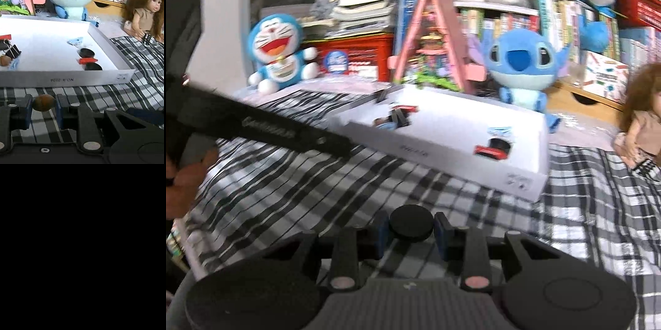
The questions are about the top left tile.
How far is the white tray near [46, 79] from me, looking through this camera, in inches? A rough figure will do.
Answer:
9in.
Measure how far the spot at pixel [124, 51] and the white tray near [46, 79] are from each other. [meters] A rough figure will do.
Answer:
0.26m.
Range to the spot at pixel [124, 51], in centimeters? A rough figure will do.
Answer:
42cm.
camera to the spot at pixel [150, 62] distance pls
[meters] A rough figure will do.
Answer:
0.44m.
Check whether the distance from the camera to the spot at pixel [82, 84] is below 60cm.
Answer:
Yes.
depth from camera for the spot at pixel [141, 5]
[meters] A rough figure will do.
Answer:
0.54m.
